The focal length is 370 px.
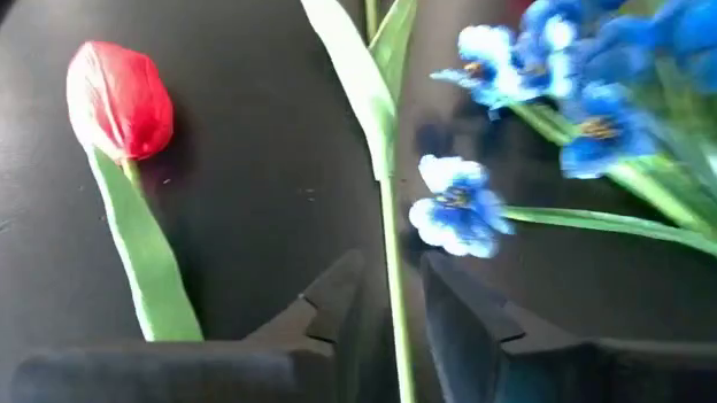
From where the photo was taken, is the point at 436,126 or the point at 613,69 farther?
the point at 436,126

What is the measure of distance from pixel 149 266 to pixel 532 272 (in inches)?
5.37

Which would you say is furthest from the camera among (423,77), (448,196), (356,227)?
(423,77)

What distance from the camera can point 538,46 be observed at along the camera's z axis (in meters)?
0.13

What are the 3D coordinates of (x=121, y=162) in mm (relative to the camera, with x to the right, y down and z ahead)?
(-88, -15, 139)

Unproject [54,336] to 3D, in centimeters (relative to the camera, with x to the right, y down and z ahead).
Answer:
(-10.6, 4.8, 13.0)

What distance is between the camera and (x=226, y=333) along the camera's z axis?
130mm

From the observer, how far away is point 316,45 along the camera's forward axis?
0.568ft

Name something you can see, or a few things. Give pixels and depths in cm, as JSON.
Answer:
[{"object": "red tulip", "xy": [121, 100], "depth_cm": 12.9}]

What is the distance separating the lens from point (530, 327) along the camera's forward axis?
63mm

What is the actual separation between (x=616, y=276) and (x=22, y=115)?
0.25 metres

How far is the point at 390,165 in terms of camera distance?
0.468 ft

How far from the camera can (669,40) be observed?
0.12 metres

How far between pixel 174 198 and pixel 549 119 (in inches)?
5.99

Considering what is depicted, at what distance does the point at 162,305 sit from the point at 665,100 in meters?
0.19

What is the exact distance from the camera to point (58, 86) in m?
0.17

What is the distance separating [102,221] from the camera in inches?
5.68
